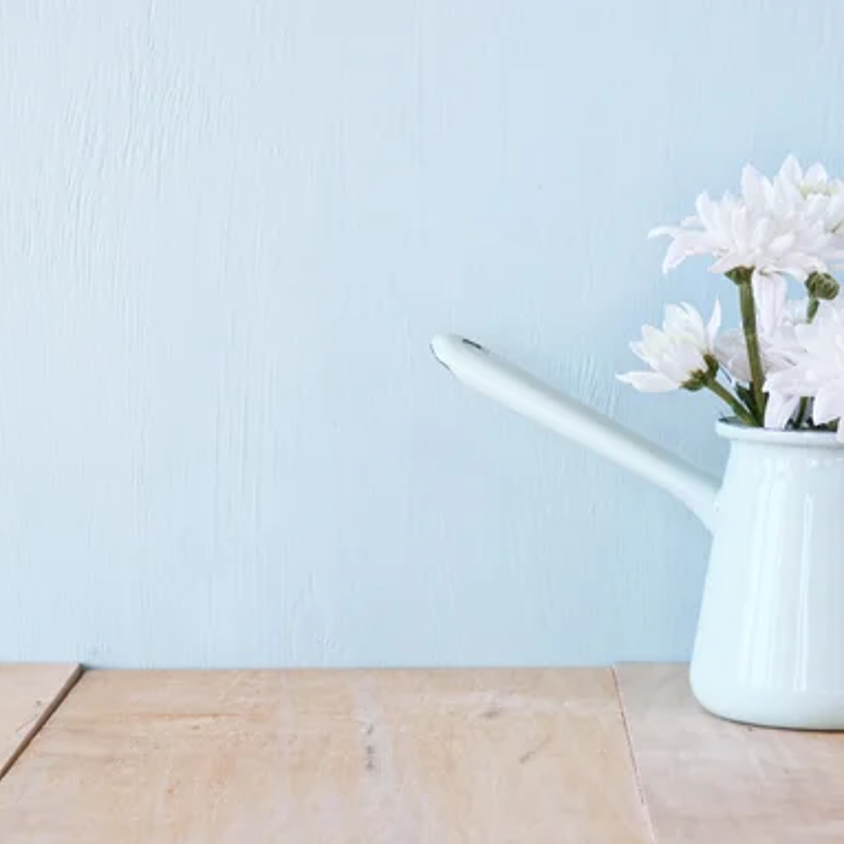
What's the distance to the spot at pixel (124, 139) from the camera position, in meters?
Somewhere near 0.955 meters.
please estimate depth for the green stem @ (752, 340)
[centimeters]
Its depth is about 86.6 centimeters.
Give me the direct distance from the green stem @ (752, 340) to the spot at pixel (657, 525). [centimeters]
Estimated: 12.9 centimeters.
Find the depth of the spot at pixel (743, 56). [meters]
The spot at pixel (743, 56) sits about 0.956 meters away.
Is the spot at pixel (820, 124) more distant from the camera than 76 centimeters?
yes
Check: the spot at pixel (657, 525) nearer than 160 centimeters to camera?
yes
